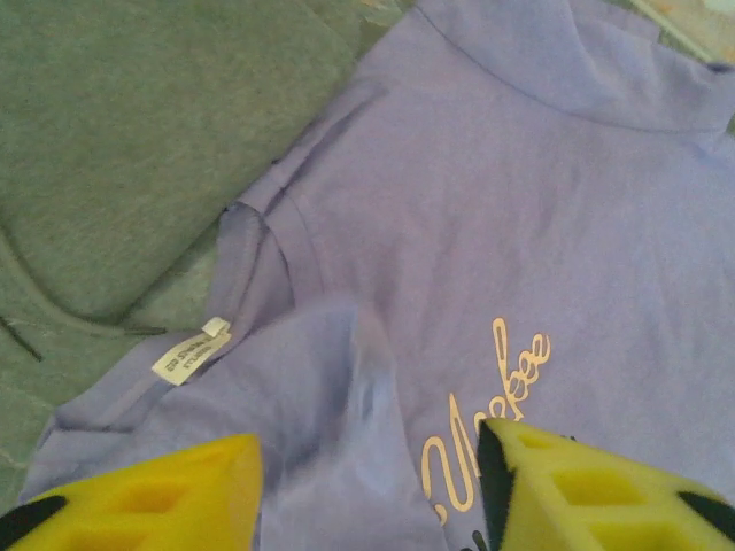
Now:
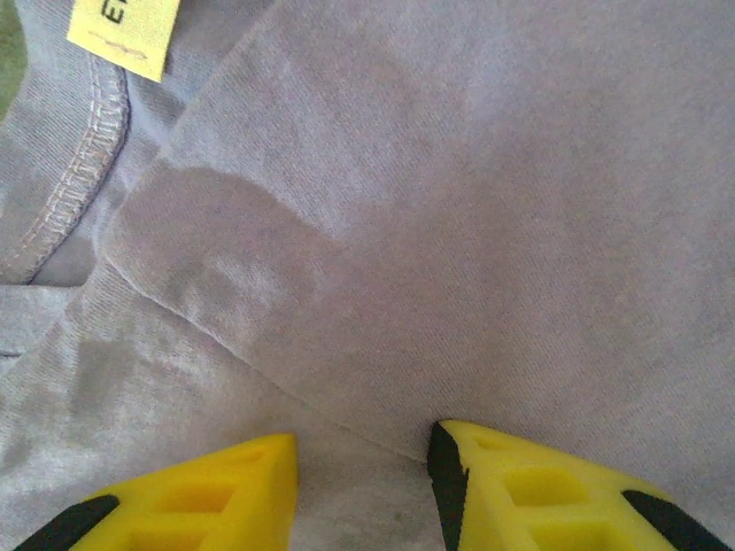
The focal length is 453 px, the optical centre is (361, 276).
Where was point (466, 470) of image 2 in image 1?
on the gripper
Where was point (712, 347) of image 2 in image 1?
out of view
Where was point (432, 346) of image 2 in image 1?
out of view
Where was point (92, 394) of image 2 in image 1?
out of view
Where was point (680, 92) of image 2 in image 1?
out of view
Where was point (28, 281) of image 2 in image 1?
out of view
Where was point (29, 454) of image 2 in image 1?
out of view
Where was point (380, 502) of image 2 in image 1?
out of view
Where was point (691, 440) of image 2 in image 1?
out of view
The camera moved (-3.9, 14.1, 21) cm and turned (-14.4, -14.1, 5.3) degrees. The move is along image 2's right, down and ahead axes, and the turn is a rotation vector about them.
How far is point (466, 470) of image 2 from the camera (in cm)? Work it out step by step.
Same point in image 1: it moves with the camera, so can't triangulate
Depth ≈ 7.1 cm
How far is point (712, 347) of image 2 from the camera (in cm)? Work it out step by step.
Same point in image 1: out of view, so can't triangulate
Depth ≈ 8.1 cm
